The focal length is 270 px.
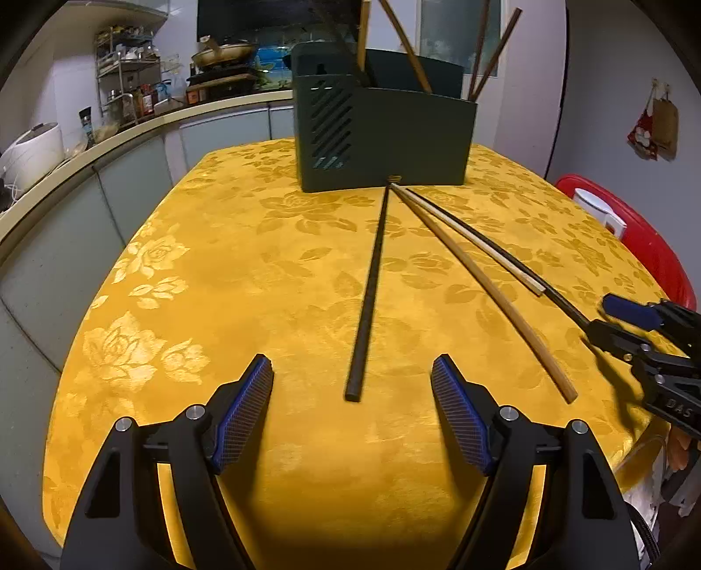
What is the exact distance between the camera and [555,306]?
0.516 feet

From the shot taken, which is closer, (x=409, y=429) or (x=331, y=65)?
(x=409, y=429)

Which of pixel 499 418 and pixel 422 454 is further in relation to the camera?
pixel 422 454

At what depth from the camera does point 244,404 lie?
85mm

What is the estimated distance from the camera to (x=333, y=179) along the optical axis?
0.272 m

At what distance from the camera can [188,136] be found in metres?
0.779

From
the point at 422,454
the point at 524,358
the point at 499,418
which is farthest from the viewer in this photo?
the point at 524,358

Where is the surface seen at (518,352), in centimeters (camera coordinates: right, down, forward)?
(9.7, 3.5, 13.0)

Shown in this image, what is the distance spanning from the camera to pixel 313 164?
0.255 metres

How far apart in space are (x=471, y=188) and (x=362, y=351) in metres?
0.284

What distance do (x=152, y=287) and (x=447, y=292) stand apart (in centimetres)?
21.1

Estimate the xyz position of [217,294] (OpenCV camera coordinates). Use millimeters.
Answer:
(-86, 2, 160)

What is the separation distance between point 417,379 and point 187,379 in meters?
0.116

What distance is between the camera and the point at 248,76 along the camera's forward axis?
0.763 meters

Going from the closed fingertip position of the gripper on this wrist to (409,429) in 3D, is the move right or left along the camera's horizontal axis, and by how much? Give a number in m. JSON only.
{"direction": "right", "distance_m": 0.026}

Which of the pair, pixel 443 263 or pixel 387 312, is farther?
pixel 443 263

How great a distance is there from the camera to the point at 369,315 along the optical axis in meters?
0.148

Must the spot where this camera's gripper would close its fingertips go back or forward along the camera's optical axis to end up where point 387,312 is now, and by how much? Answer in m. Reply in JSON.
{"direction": "forward", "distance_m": 0.022}

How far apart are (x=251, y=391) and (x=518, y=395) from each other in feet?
0.412

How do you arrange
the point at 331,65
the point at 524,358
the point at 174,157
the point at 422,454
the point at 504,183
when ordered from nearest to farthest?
1. the point at 422,454
2. the point at 524,358
3. the point at 331,65
4. the point at 504,183
5. the point at 174,157

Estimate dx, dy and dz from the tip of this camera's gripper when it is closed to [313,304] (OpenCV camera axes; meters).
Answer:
(-0.021, -0.027, 0.026)

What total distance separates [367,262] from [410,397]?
9.9 centimetres

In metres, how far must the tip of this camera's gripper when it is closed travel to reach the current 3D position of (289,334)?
0.035

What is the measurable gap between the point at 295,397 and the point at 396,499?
0.063 metres

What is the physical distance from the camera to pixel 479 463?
6.1cm

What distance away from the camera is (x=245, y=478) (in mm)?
85

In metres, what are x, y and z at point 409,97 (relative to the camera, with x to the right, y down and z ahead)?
(0.061, -0.198, 0.220)
